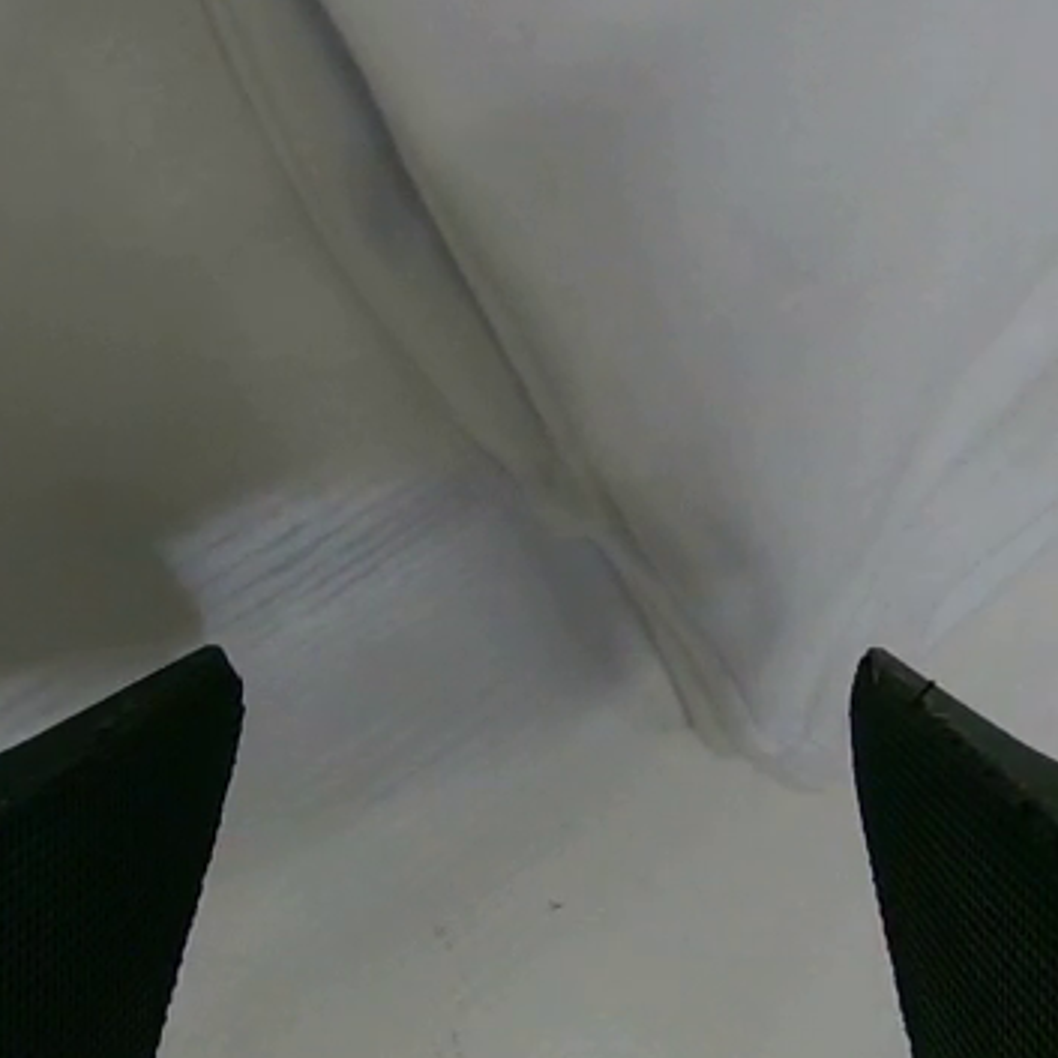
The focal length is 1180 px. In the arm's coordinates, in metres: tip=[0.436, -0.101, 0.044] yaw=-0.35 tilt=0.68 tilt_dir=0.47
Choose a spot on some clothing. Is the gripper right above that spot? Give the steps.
Clothing: at (741, 708)
Spot straight below the gripper: (454, 585)
Error right in the picture: about 0.055 m
Error up in the picture: about -0.038 m
Picture right, in the arm's axes = (cos(yaw), sin(yaw)) = (cos(-0.35), sin(-0.35)) = (0.939, -0.343)
Picture up, in the arm's axes = (-sin(yaw), cos(yaw)) = (0.343, 0.939)
Move = error right * picture right + error up * picture up = 0.055 * (0.939, -0.343) + (-0.038) * (0.343, 0.939) = (0.039, -0.055) m
Goal = tip + move = (0.436, -0.101) + (0.039, -0.055) = (0.475, -0.156) m
Length of the move = sqrt(0.039^2 + (-0.055)^2) = 0.067 m
Lined up (within 0.02 m)? 0.067 >= 0.02, so no
